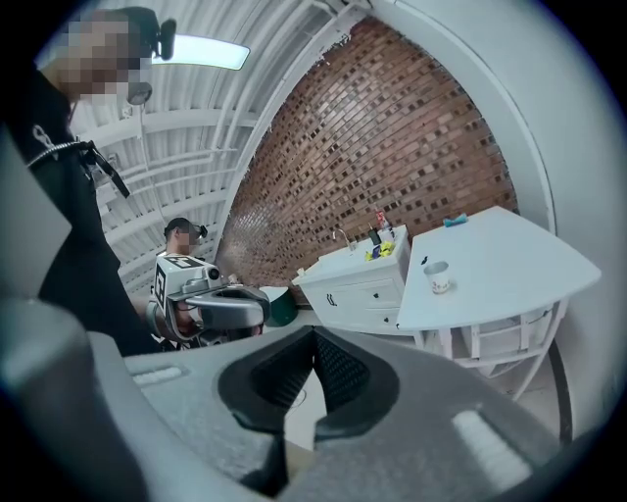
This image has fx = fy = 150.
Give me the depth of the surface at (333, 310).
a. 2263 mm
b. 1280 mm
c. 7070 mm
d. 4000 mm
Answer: b
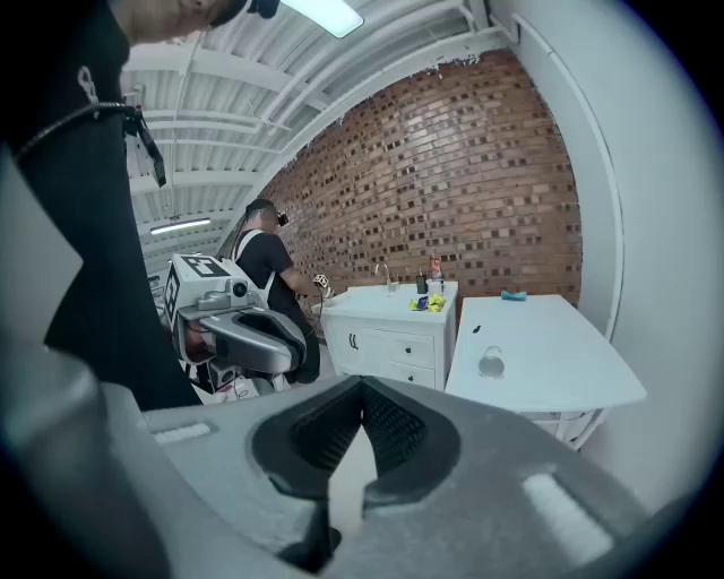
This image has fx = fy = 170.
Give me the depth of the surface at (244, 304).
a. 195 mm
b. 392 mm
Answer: a
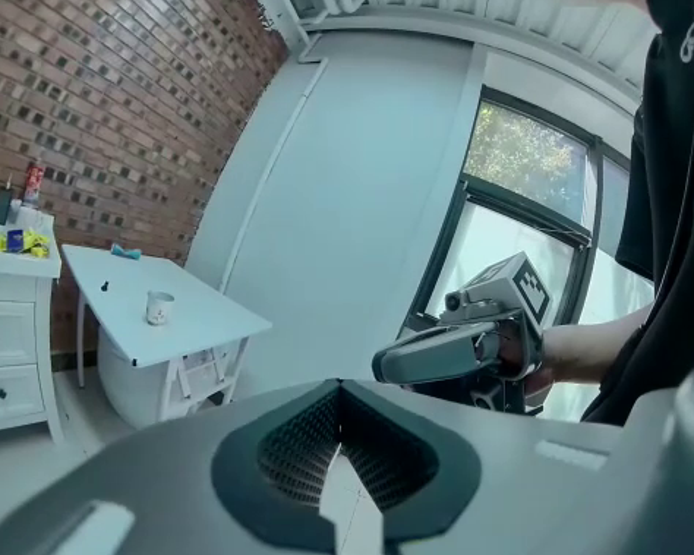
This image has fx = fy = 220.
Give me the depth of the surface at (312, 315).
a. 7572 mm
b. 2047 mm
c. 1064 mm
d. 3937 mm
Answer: c
